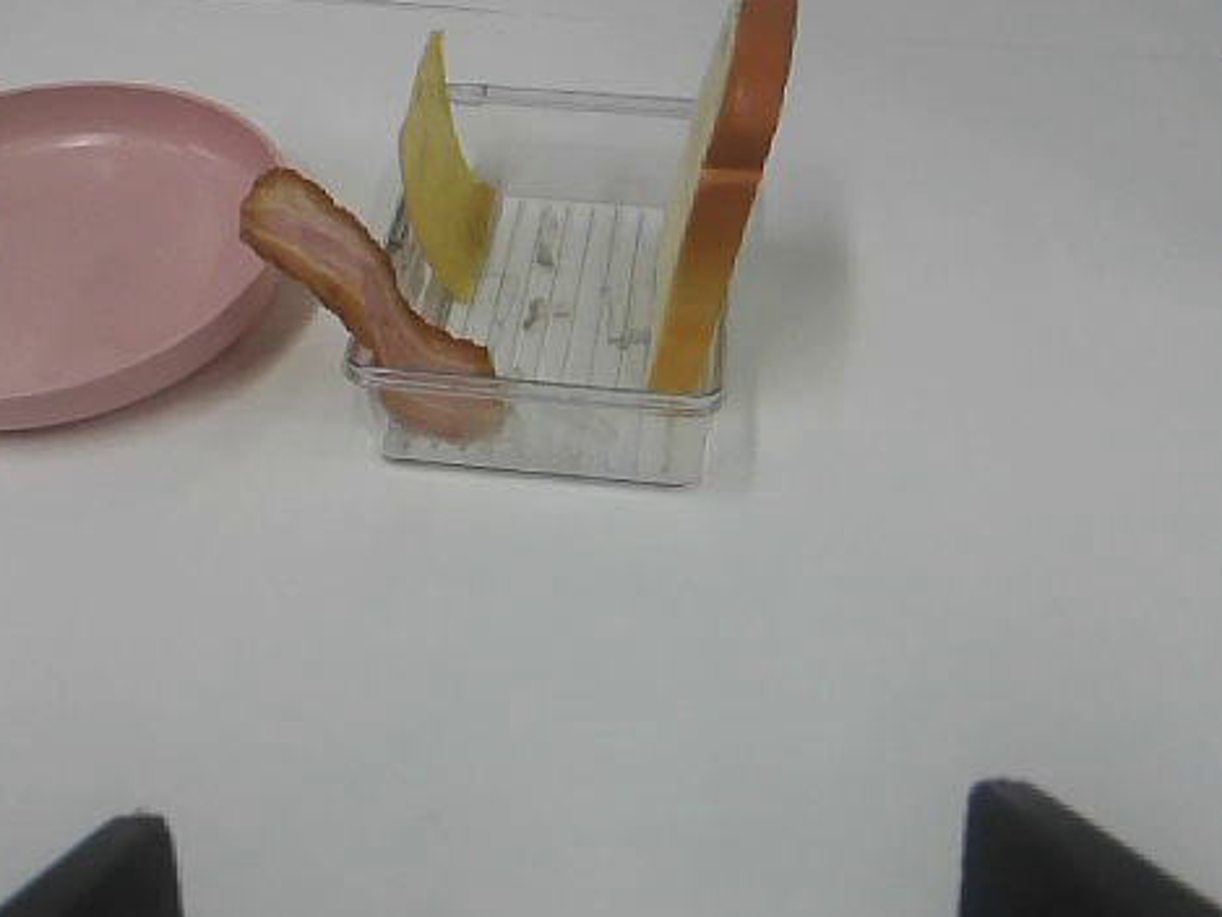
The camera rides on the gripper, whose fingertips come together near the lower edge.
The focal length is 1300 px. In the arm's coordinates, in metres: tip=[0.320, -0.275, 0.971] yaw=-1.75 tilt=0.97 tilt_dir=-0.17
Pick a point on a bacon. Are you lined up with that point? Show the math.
Bacon: pixel (295, 225)
Spot straight below the gripper: below the picture
Error right in the picture ≈ -0.082 m
Error up in the picture ≈ 0.303 m
Picture right, in the arm's axes = (cos(yaw), sin(yaw)) = (cos(-1.75), sin(-1.75)) = (-0.178, -0.984)
Picture up, in the arm's axes = (-sin(yaw), cos(yaw)) = (0.984, -0.178)
Move = error right × picture right + error up × picture up = -0.082 × (-0.178, -0.984) + 0.303 × (0.984, -0.178) = (0.313, 0.027) m
Target = tip + move = (0.320, -0.275) + (0.313, 0.027) = (0.633, -0.248) m
Distance to move = √(0.313² + 0.027²) = 0.314 m
Lined up (within 0.02 m)? 0.314 ≥ 0.02, so no
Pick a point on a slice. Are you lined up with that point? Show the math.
Slice: pixel (741, 102)
Spot straight below the gripper: below the picture
Error right in the picture ≈ 0.066 m
Error up in the picture ≈ 0.319 m
Picture right, in the arm's axes = (cos(yaw), sin(yaw)) = (cos(-1.75), sin(-1.75)) = (-0.178, -0.984)
Picture up, in the arm's axes = (-sin(yaw), cos(yaw)) = (0.984, -0.178)
Move = error right × picture right + error up × picture up = 0.066 × (-0.178, -0.984) + 0.319 × (0.984, -0.178) = (0.302, -0.122) m
Target = tip + move = (0.320, -0.275) + (0.302, -0.122) = (0.622, -0.397) m
Distance to move = √(0.302² + (-0.122)²) = 0.326 m
Lined up (within 0.02 m)? 0.326 ≥ 0.02, so no
